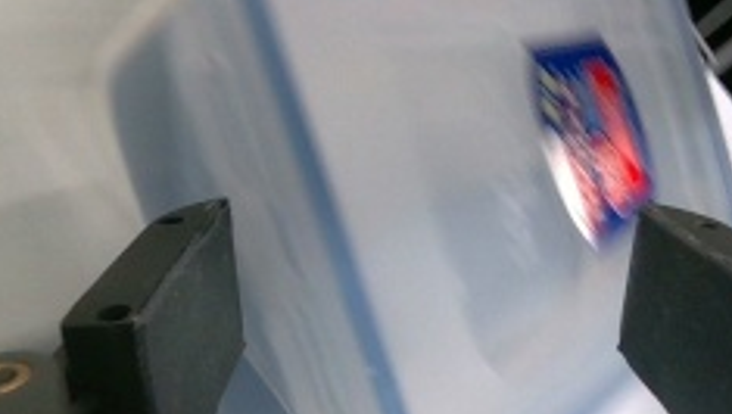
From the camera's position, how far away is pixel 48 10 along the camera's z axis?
0.202 meters

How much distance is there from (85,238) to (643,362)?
131 millimetres

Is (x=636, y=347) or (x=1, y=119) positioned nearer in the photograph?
(x=636, y=347)

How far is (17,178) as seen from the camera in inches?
6.60

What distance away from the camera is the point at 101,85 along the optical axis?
198mm

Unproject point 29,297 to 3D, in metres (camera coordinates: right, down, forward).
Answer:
(-0.075, 0.020, 0.152)

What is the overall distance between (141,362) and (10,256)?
0.101 meters

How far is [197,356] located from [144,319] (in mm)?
17

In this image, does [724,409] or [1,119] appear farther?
[1,119]

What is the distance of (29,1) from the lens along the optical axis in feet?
0.657

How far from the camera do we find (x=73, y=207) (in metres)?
0.171

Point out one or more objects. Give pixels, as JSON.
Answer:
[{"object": "box", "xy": [431, 175]}]

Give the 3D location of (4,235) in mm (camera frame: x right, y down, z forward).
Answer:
(-83, 7, 158)

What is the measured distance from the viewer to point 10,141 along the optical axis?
0.173 m

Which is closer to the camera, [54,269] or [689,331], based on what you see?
[689,331]

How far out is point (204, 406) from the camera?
0.089 meters

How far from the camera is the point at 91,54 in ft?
0.665

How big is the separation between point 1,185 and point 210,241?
3.75 inches
